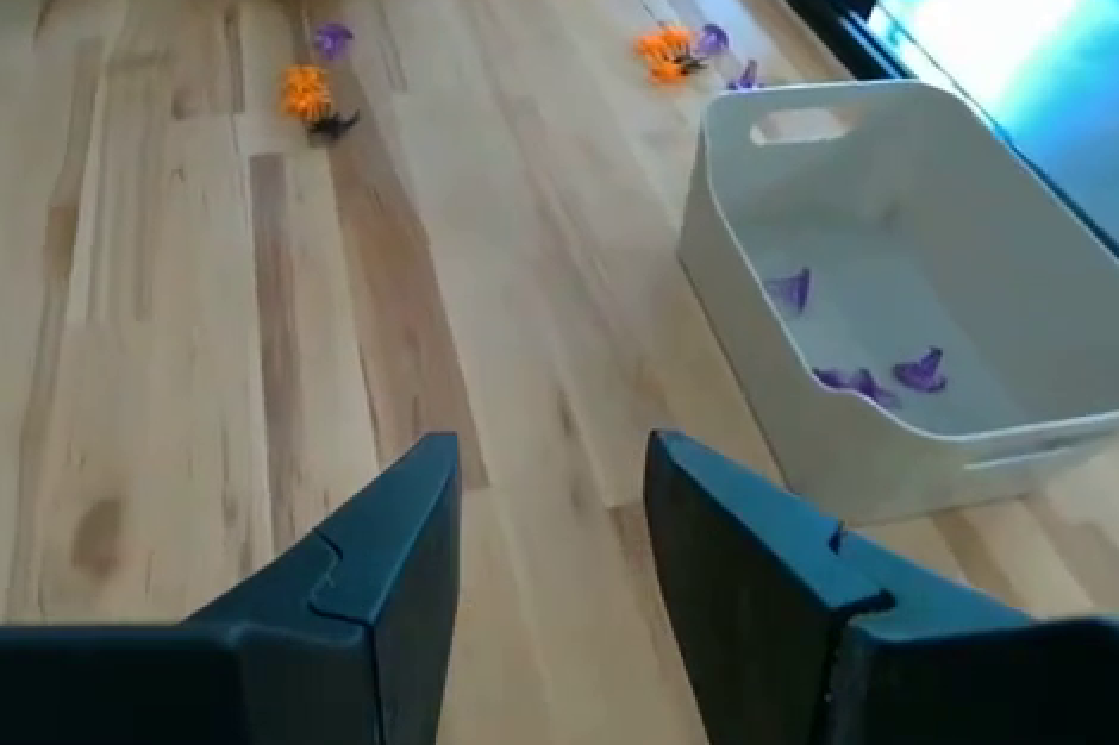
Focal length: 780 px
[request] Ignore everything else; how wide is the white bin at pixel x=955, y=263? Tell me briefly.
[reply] Around 6.1 inches, I'd say.
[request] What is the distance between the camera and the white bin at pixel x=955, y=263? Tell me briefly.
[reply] Around 15.1 inches.
